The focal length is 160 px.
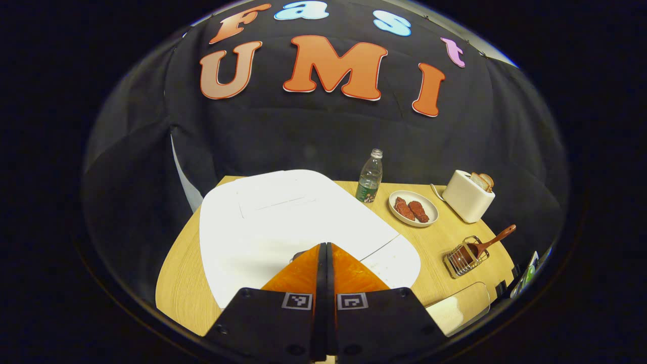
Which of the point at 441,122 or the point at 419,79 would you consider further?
the point at 441,122

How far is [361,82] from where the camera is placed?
434 mm

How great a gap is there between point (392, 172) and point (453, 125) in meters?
0.410

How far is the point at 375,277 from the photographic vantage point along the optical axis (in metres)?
0.088

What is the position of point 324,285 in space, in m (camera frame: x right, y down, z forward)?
(0.000, 0.070, 0.081)

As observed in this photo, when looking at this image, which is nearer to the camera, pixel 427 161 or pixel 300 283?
pixel 300 283

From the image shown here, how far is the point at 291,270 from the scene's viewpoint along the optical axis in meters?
0.098

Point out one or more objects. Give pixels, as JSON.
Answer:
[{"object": "wooden spoon", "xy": [493, 242]}, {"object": "white rice cooker", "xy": [283, 222]}, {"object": "wooden worktop", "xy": [177, 283]}, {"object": "wire chopstick holder", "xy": [465, 258]}, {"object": "clear water bottle", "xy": [369, 177]}, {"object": "white toaster", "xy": [467, 197]}]

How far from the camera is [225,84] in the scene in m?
0.413

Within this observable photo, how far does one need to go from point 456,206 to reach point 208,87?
1144 millimetres

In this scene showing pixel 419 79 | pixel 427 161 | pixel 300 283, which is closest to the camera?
pixel 300 283

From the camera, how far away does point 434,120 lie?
52.0cm

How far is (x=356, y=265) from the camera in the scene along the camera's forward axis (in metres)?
0.106

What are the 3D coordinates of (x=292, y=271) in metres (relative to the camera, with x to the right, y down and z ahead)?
(-0.022, 0.069, 0.096)

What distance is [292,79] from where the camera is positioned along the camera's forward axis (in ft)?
1.394

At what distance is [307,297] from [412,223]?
1.529 ft

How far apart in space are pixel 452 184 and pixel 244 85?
943mm

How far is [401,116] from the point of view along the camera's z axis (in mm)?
504
